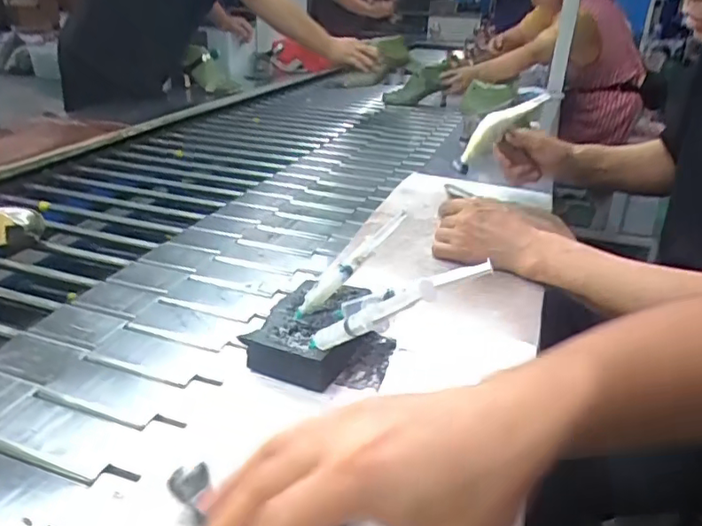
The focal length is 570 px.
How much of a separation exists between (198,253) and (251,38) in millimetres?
1798

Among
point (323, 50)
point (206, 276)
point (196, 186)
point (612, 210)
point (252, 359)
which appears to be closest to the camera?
point (252, 359)

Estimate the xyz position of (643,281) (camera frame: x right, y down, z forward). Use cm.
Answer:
(31.2, 1.9, 60.4)

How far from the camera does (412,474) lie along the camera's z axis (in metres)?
0.237

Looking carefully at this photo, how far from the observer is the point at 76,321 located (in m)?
0.661

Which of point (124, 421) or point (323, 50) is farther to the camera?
point (323, 50)

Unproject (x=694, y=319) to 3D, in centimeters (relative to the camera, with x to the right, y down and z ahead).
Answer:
(20.6, 3.4, 33.9)

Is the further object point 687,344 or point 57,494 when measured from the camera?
point 57,494

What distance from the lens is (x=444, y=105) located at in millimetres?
1981

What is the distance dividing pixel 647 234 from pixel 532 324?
208.6 cm

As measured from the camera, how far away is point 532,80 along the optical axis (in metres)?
2.337

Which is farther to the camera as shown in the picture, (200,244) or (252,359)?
(200,244)

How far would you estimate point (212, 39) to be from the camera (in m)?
2.376

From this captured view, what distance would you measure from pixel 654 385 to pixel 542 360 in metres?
0.071

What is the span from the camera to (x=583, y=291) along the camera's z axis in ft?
2.099

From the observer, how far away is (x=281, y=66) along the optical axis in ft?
7.933

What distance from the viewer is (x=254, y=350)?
484 millimetres

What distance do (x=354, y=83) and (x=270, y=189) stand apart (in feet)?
2.369

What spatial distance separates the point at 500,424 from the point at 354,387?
24.0 centimetres

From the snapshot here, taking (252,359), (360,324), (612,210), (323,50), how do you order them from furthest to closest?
(612,210), (323,50), (252,359), (360,324)

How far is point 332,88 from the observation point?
167.3 centimetres

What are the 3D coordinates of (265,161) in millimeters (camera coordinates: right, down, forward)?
(-197, -233, 1300)

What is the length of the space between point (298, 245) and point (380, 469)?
2.176 ft
